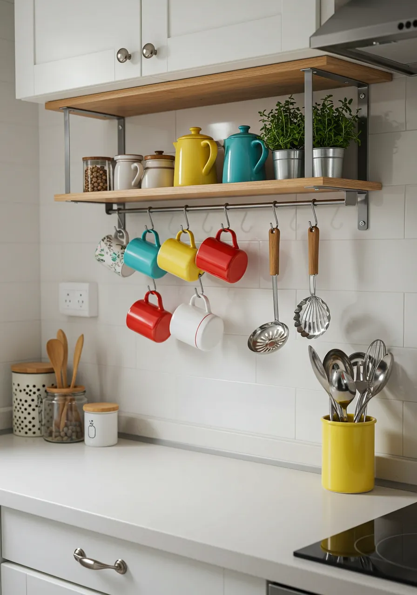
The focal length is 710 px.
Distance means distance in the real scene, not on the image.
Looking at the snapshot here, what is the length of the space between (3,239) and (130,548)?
3.97 feet

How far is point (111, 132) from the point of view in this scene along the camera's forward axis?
86.7 inches

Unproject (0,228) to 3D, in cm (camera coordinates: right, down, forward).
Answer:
(-68, -22, 231)

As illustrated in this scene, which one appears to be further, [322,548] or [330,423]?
[330,423]

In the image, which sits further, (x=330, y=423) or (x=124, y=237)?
(x=124, y=237)

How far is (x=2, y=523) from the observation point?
5.64 feet

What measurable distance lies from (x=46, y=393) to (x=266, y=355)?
73 cm

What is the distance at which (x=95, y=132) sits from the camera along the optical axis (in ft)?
7.35

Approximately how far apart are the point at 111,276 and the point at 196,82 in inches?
30.2

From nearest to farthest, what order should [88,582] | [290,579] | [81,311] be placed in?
[290,579] < [88,582] < [81,311]

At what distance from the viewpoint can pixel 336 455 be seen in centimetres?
161

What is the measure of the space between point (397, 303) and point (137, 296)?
84 cm

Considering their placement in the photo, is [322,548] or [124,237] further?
[124,237]

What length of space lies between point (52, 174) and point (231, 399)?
100 cm

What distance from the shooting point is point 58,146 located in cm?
236

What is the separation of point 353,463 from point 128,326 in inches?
30.9

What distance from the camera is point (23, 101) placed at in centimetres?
238

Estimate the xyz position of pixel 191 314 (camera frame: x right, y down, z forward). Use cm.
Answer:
(-5, 5, 193)

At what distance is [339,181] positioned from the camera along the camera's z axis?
1.53m

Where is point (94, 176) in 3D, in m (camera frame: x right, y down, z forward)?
(-0.32, -0.34, 2.00)

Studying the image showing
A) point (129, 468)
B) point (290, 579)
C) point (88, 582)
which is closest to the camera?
point (290, 579)

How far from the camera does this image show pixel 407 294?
65.1 inches

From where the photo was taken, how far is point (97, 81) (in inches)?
70.1
